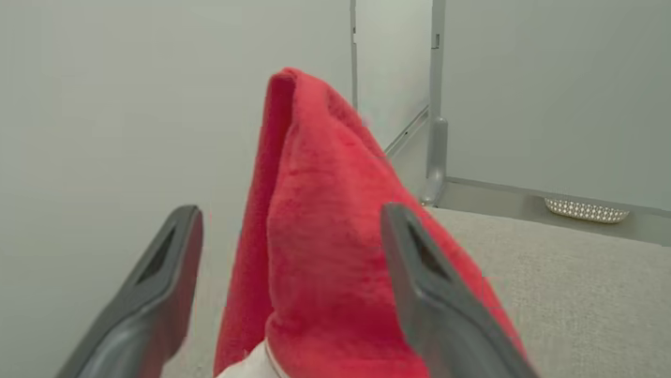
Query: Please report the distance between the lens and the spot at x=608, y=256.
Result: 467 mm
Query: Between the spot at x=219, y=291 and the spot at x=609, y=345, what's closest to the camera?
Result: The spot at x=609, y=345
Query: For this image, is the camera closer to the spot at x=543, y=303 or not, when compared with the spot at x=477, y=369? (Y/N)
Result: N
